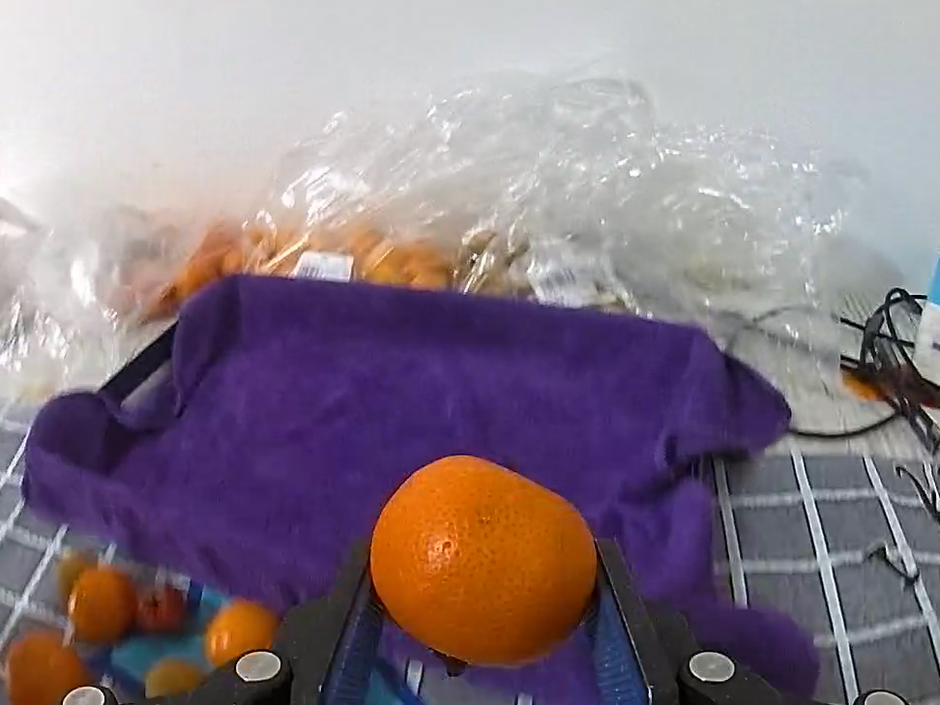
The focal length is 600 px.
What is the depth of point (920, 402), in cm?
30.3
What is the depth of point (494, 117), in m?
0.410
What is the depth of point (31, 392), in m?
0.346
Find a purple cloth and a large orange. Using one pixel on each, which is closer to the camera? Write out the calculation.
Purple cloth: pixel (304, 396), depth ≈ 33.5 cm
Large orange: pixel (481, 557), depth ≈ 9.5 cm
Compare the depths: 9.5 < 33.5
Answer: large orange
